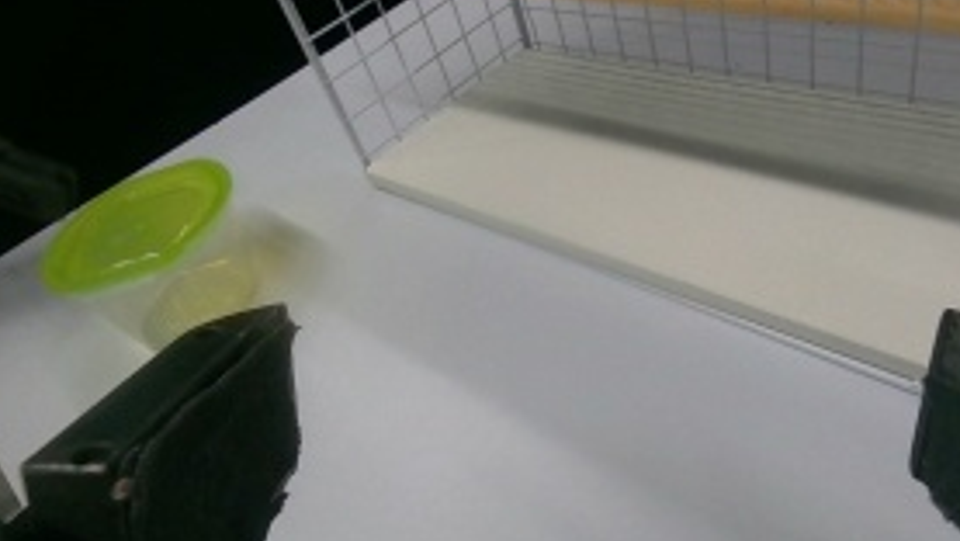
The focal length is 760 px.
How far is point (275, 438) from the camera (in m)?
0.08
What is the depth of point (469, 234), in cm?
40.8
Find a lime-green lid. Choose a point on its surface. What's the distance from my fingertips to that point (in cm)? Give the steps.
Where the fingertips would meet: pixel (588, 355), depth: about 11.2 cm
Lime-green lid: pixel (140, 227), depth: about 39.2 cm
Forward = object depth - fingertip depth = 39.2 - 11.2 = 28.0 cm
Right of the fingertips: about -21.2 cm
Down from the fingertips: about -5.1 cm
Distance = sqrt(forward^2 + right^2 + down^2) = sqrt(28.0^2 + (-21.2)^2 + (-5.1)^2) = 35.5 cm
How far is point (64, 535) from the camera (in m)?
0.06
